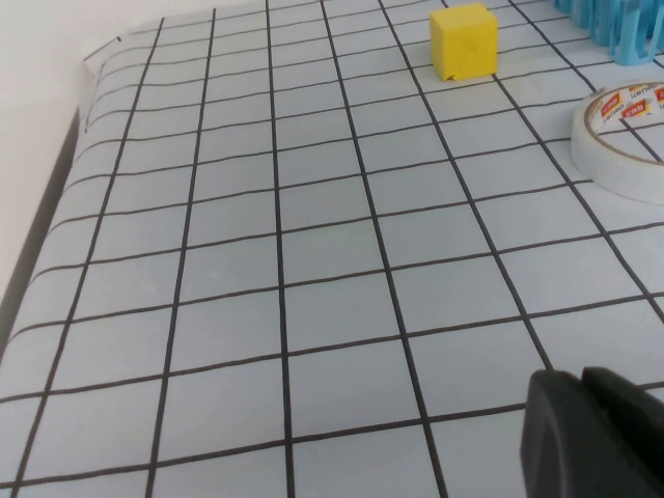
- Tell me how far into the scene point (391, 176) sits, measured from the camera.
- 375mm.
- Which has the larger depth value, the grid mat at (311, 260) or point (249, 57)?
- Point (249, 57).
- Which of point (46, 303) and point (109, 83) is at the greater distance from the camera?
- Point (109, 83).
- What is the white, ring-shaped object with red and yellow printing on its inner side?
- It is a roll of tape.
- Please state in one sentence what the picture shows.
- The picture shows a white surface with a black grid pattern, on which a yellow block, a roll of tape and a light blue object are placed, with part of a dark gripper visible.
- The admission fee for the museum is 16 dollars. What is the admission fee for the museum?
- 16 dollars.
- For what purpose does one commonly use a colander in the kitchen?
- A colander is commonly used to drain water from foods such as pasta or washed vegetables.
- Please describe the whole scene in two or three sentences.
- A white covering with dark grid lines fills most of the view. A yellow block, a white roll of tape and a partly visible light blue object rest towards the upper right. A dark object, likely part of the gripper, appears in the lower right corner.
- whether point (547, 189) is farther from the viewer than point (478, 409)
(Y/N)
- Y.
